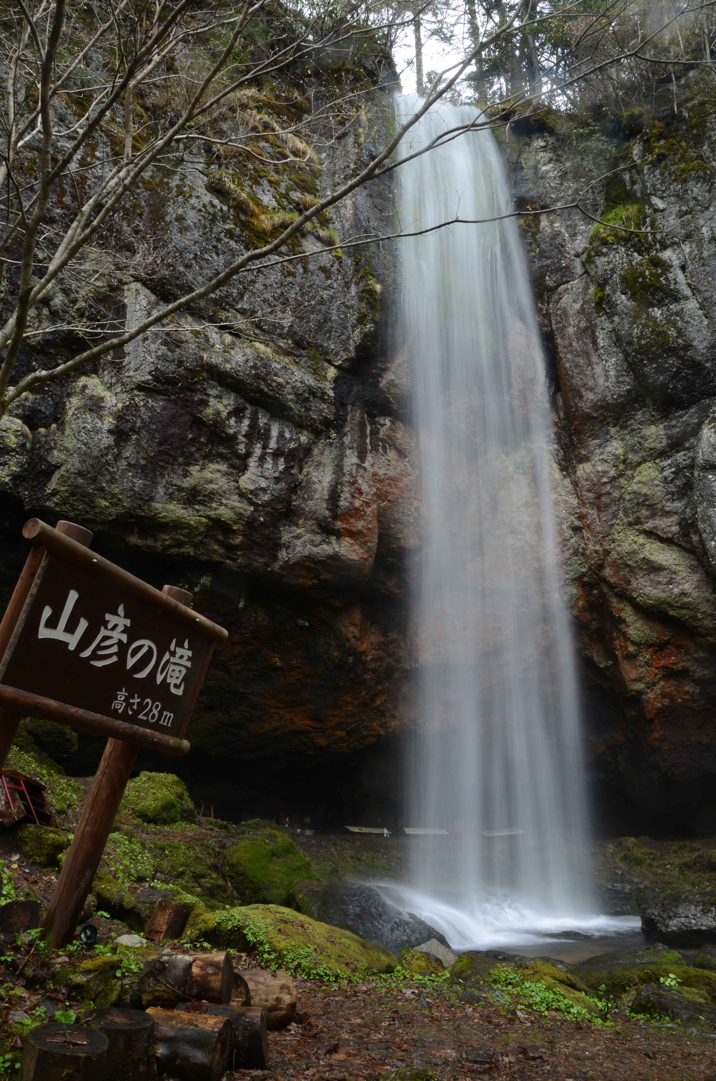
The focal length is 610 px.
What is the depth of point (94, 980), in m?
2.990
